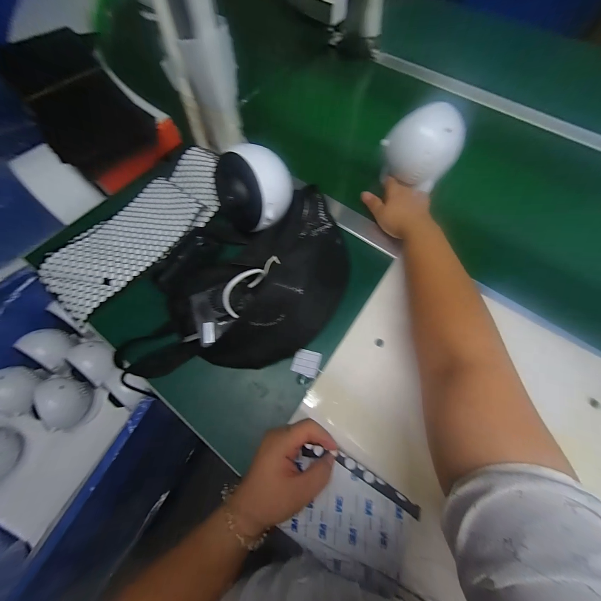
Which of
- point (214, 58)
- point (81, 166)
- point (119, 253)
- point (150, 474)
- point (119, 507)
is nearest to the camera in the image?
point (214, 58)

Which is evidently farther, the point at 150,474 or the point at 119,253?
the point at 150,474

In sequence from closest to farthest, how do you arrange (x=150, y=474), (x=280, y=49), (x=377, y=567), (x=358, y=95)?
(x=377, y=567), (x=150, y=474), (x=358, y=95), (x=280, y=49)

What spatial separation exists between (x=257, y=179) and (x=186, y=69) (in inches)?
8.96

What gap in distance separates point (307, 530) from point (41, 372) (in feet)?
2.525

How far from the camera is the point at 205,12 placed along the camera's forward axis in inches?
12.16

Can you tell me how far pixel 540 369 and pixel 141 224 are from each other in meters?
0.615

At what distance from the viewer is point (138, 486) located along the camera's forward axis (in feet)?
1.886

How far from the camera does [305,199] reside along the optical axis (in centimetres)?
35.7

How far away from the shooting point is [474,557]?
16.3 centimetres

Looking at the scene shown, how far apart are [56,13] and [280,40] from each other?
1.063 metres

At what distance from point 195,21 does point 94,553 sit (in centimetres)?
87.0

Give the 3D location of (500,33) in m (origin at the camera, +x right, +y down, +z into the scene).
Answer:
(0.552, -0.737, 0.730)

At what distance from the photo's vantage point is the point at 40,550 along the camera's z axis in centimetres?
39.6

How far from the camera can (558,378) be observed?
33.9 centimetres

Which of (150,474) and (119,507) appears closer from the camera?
(119,507)

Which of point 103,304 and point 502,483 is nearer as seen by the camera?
point 502,483

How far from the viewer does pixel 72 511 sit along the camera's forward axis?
1.371 ft

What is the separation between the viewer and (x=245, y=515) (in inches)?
9.26

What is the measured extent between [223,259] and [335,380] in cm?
22.3

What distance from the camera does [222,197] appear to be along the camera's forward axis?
376 mm

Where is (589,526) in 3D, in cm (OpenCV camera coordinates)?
(16.0, 12.5, 14.6)

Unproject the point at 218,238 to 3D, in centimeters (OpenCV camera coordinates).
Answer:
(-12.2, -9.2, 39.3)
